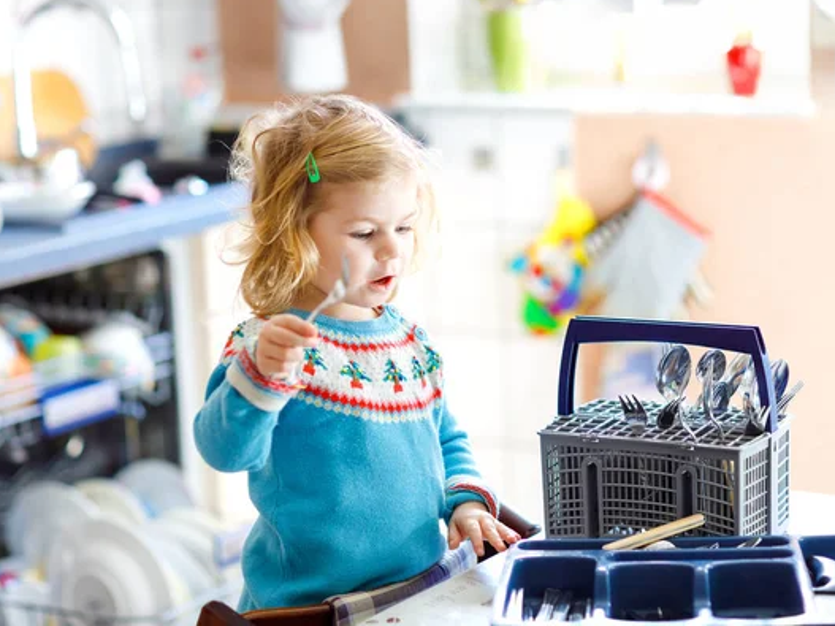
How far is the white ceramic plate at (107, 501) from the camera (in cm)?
276.2
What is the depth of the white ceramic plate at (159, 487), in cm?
291.0
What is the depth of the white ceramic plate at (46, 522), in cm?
270.3
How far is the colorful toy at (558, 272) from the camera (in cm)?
321.7
